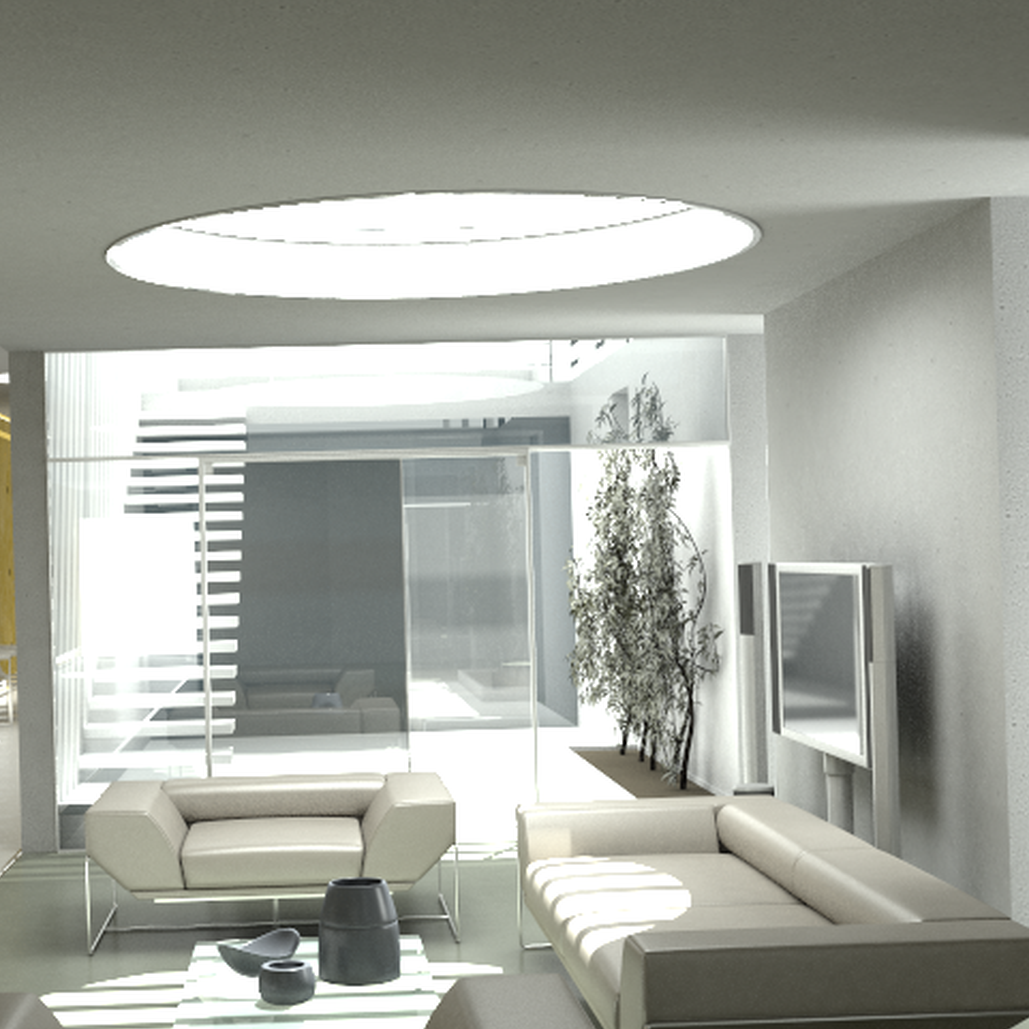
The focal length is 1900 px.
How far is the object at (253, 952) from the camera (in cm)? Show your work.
Endpoints: (221, 956), (299, 937)
Physical size ≈ 26.3 cm
Size in the image = √((299 - 221)² + (956 - 937)²) = 80 px
Depth = focal length · physical size / size in the image = 1900 · 26.3 / 80 = 624.6 cm
